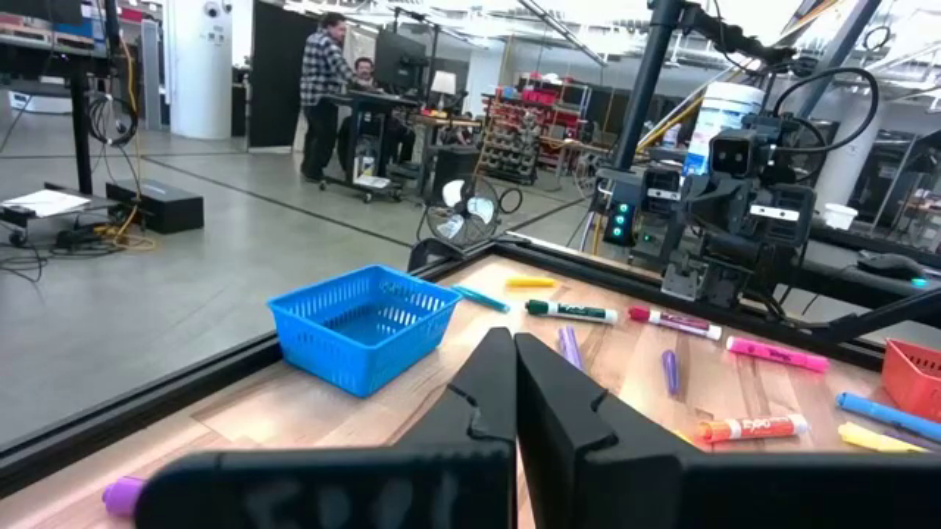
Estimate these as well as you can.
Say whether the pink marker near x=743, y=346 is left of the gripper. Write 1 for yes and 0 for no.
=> 0
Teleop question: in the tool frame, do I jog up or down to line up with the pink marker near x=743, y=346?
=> It's down.
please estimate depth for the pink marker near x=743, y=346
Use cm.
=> Somewhere near 46.7 centimeters.
